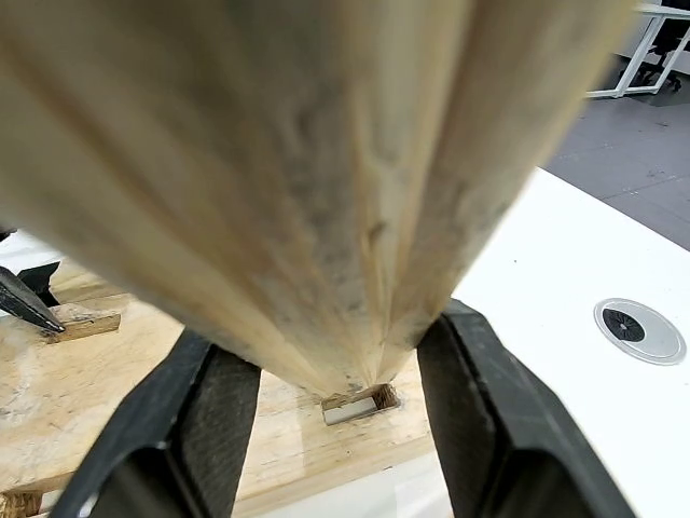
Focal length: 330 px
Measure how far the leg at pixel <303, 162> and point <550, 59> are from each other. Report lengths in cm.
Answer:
The segment joining the leg at pixel <303, 162> and point <550, 59> has a length of 2.8 cm.
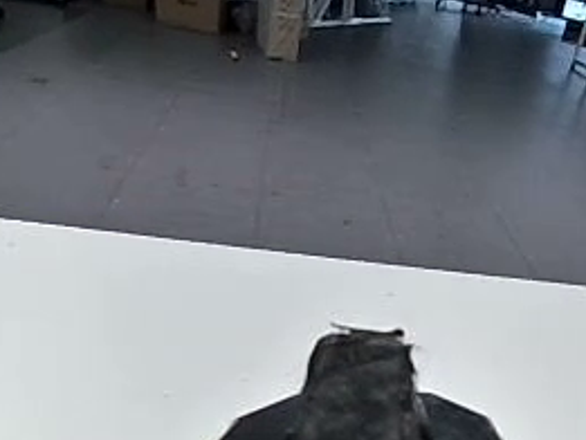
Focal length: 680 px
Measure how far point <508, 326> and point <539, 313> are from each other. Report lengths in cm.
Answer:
The segment joining point <508, 326> and point <539, 313> has a length of 2.9 cm.
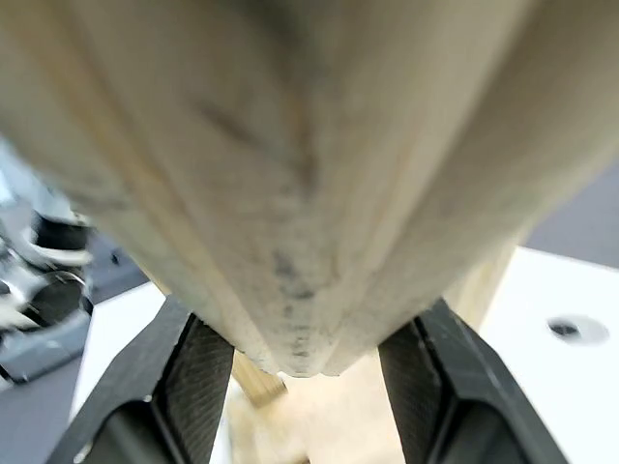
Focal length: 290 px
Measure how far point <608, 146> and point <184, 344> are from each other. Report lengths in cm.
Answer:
The segment joining point <608, 146> and point <184, 344> has a length of 7.6 cm.
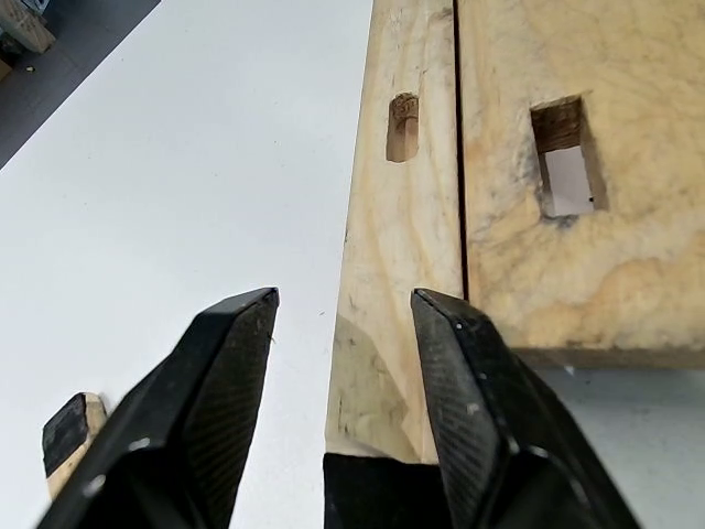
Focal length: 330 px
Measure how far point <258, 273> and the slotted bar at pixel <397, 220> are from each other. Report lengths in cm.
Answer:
The segment joining point <258, 273> and the slotted bar at pixel <397, 220> has a length of 6.8 cm.
